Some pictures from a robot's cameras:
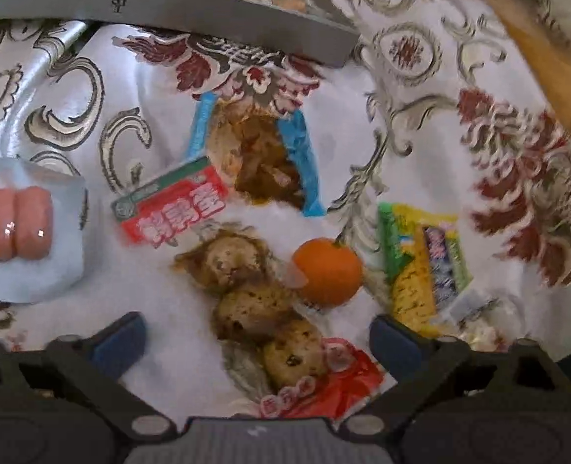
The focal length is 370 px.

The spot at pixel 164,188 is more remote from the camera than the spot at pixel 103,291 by 36 mm.
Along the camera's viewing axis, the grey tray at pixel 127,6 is 192 mm out.
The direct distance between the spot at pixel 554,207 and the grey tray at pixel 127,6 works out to 328 mm.
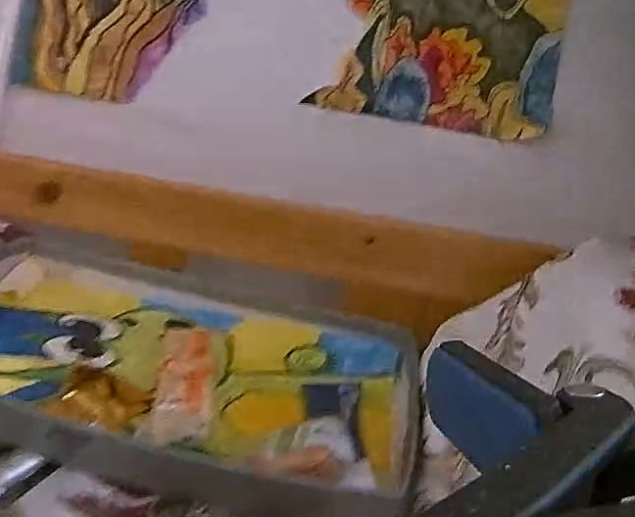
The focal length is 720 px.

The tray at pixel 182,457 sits 379 mm from the camera.
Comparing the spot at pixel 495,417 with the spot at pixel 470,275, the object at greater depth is the spot at pixel 470,275.
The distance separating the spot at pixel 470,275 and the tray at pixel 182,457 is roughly 334 mm.
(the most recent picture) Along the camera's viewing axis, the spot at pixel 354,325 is 618 mm out.
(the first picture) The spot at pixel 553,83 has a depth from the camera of 381 mm.
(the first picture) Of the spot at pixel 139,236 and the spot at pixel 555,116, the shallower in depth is the spot at pixel 139,236.
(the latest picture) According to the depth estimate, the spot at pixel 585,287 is 503 mm from the camera.
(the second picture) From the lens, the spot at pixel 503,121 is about 681 mm away.
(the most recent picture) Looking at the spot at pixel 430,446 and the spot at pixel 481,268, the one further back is the spot at pixel 481,268.
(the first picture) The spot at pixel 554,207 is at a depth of 215 mm.
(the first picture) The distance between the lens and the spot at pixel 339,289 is 170 mm.
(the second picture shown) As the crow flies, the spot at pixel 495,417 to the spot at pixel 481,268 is 534 mm.
